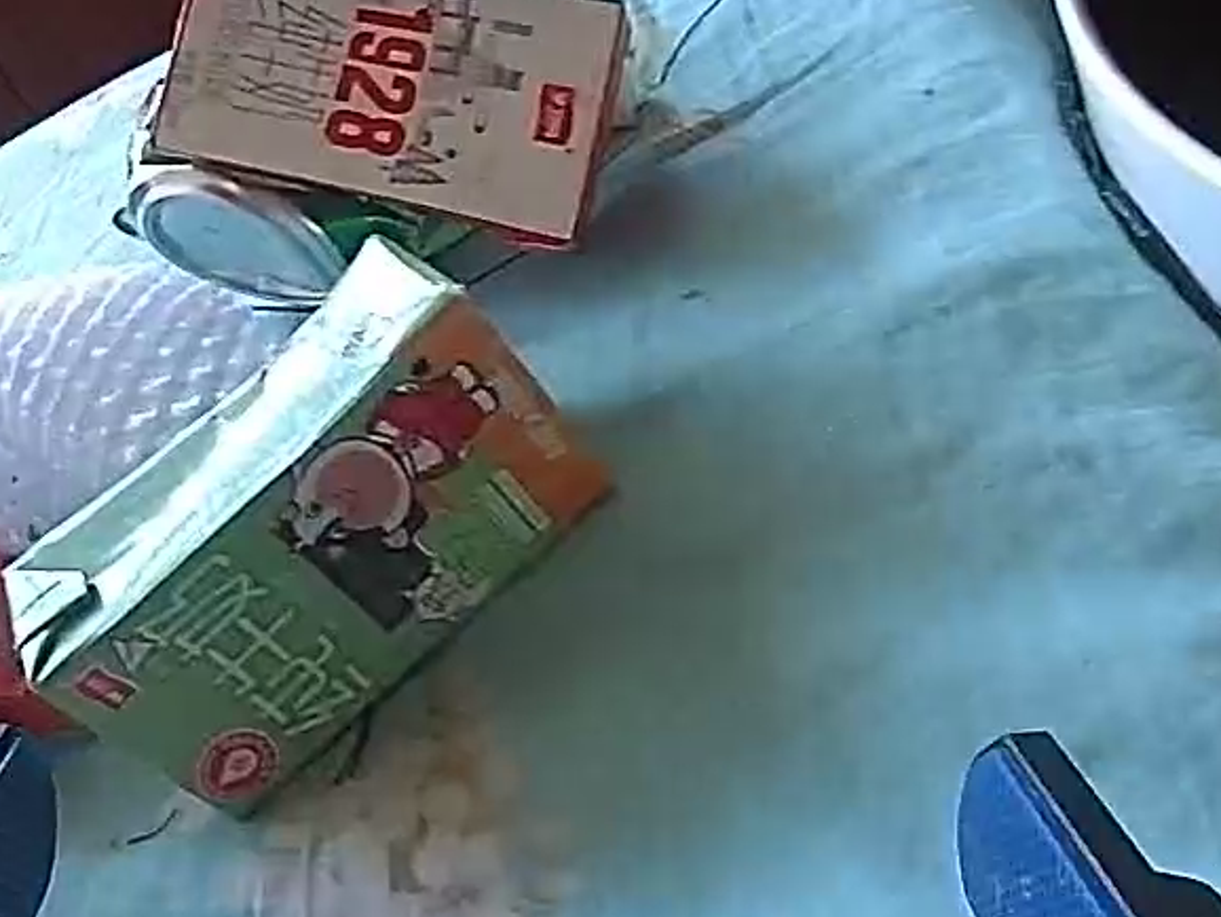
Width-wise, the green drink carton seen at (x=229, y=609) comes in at 50 millimeters.
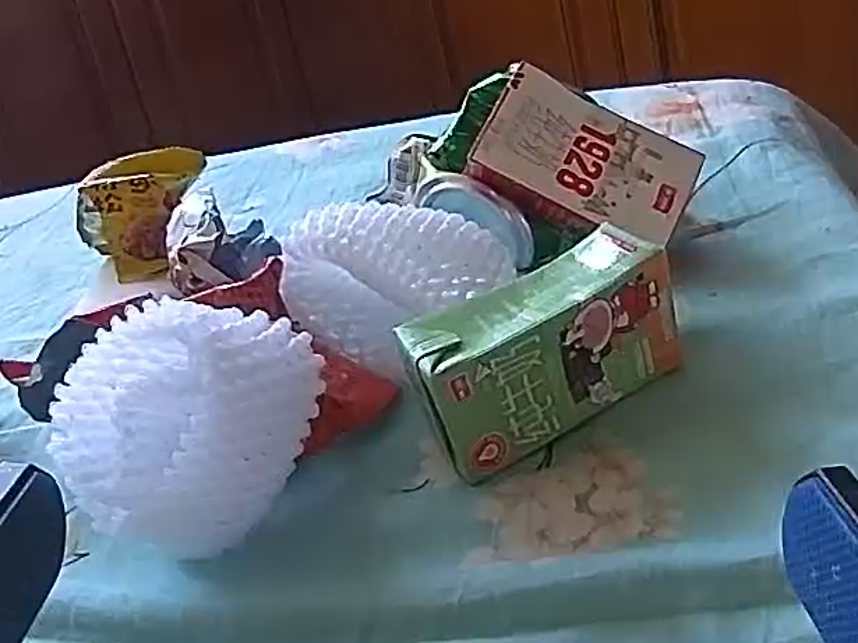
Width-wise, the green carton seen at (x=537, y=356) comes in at 51 millimeters.
